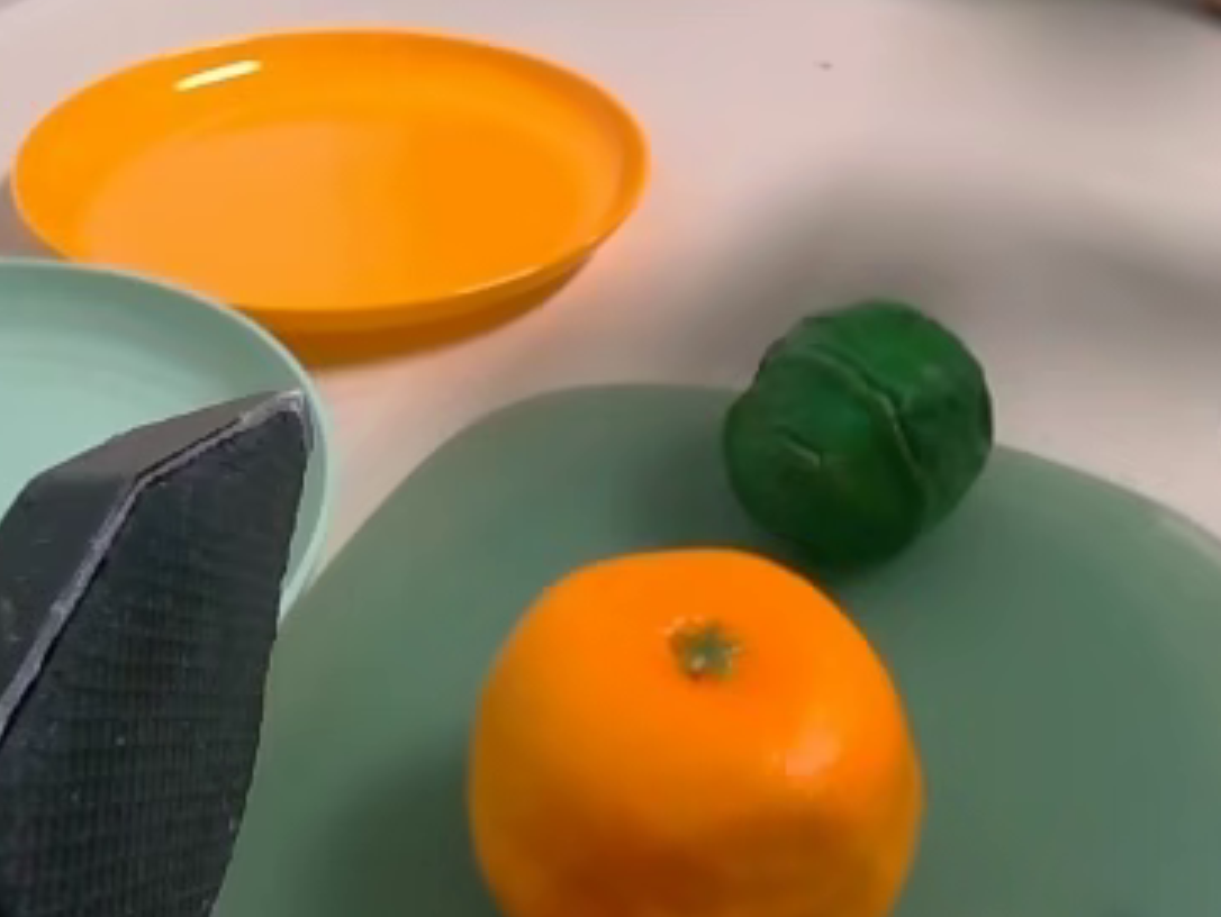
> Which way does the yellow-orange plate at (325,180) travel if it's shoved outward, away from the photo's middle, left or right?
Left.
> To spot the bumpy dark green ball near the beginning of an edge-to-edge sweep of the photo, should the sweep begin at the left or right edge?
Right.
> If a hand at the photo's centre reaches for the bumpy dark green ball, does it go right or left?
Right.
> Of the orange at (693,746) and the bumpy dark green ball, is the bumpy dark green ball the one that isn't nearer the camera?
Yes.
